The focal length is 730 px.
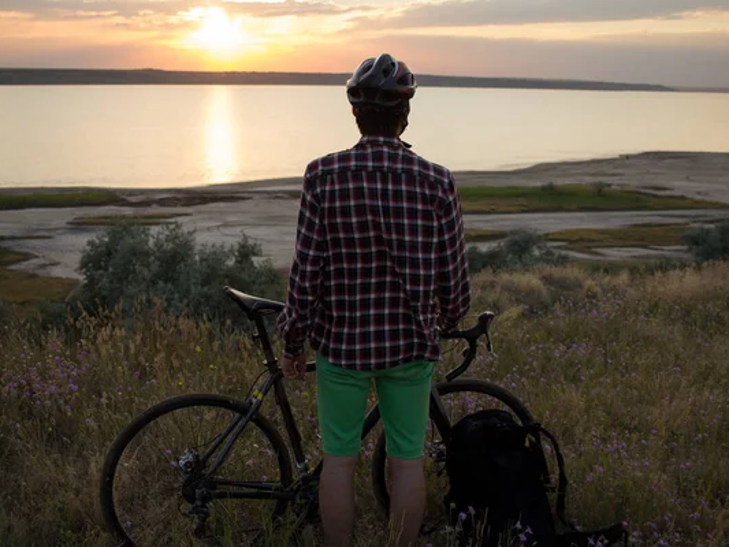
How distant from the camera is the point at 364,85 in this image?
2.81 m

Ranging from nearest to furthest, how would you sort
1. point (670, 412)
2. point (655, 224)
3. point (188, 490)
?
point (188, 490)
point (670, 412)
point (655, 224)

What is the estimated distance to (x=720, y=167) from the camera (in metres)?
70.9

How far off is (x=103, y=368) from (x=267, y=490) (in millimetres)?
2633

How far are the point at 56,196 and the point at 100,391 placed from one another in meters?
45.2

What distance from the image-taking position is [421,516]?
3.37 metres

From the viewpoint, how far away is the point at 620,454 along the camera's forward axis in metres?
4.94

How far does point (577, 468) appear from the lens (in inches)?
182

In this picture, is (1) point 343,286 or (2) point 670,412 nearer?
(1) point 343,286

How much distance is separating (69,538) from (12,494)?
714 millimetres

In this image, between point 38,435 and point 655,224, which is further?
point 655,224

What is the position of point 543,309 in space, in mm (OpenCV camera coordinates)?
(2733, 553, 11183)

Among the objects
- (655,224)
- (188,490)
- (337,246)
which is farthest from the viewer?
(655,224)

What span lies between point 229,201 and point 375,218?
42.8 m

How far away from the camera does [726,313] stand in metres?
9.02

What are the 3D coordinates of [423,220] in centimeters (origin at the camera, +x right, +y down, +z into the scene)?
(23, -21, 289)

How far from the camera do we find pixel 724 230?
20637mm

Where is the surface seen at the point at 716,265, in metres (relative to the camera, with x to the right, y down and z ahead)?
(7.17, -0.15, 15.01)

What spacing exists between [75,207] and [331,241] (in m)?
43.3

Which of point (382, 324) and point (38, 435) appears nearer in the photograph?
point (382, 324)

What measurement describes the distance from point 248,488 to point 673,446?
3162mm

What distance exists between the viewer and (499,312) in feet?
34.5

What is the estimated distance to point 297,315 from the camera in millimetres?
2988
